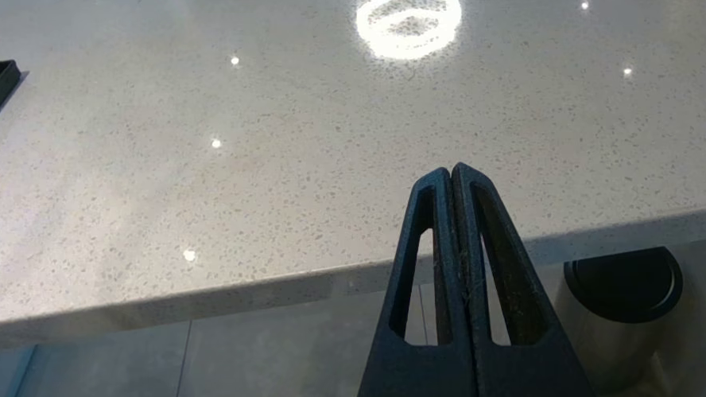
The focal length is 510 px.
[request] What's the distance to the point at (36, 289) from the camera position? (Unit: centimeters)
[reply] 39.6 cm
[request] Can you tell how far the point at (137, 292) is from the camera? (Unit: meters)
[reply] 0.374 m
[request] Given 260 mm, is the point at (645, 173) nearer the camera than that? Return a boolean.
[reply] False
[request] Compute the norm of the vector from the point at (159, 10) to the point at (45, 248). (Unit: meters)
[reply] 0.360 m
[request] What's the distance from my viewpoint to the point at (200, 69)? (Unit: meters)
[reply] 0.555 m
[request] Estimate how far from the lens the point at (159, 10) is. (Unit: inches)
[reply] 26.0 in
